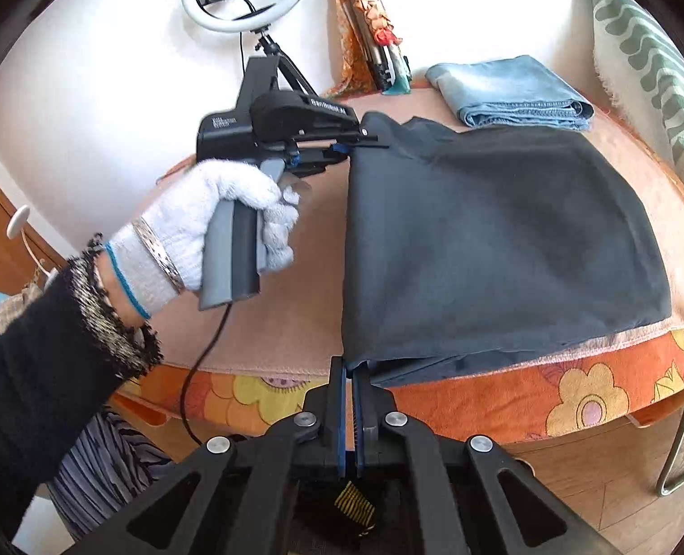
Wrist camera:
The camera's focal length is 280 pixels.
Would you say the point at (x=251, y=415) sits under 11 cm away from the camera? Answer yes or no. No
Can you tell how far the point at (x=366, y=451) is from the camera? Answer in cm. Approx. 6.5 cm
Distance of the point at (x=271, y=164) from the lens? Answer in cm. Approx. 19.2 cm
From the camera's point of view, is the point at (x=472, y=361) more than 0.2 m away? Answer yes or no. No
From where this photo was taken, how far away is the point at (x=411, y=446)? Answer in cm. Approx. 6.2 cm
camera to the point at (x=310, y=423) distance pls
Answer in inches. Approx. 2.9 in
